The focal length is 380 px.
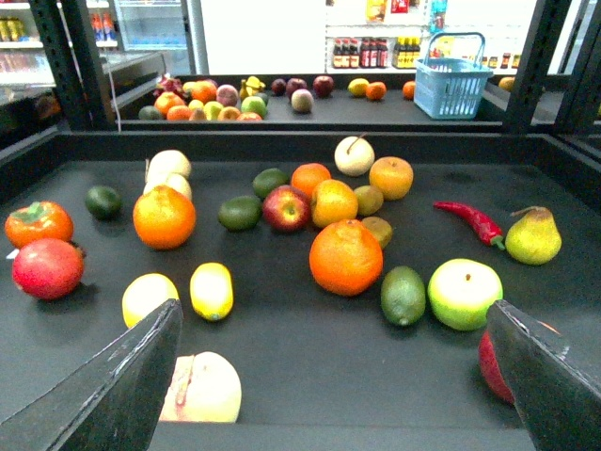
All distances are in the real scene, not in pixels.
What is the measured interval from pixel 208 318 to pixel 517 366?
444 millimetres

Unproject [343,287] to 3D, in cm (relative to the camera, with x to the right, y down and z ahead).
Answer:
(5.9, 8.5, 51.0)

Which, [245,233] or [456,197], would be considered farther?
[456,197]

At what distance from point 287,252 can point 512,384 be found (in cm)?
54.6

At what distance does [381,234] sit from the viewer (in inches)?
24.24

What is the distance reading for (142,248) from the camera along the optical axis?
64.7 cm

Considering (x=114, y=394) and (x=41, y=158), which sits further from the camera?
(x=41, y=158)

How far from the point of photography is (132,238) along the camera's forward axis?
0.671m

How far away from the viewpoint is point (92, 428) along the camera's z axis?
0.064m

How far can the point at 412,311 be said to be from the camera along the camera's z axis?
464 mm

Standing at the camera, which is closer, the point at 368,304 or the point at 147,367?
the point at 147,367

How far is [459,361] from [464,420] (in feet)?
0.246

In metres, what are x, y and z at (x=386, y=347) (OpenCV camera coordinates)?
(0.105, 0.150, 0.455)

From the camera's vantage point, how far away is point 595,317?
0.501 meters

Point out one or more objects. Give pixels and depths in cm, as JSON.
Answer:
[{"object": "lemon", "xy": [213, 289], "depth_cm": 48.3}, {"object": "shelf", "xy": [377, 377], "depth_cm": 42.2}, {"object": "paler round yellow fruit", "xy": [147, 298], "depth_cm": 45.1}]

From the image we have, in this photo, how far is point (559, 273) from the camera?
579 mm

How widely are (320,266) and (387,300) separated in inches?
4.00

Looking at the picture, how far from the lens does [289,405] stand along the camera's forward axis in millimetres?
392
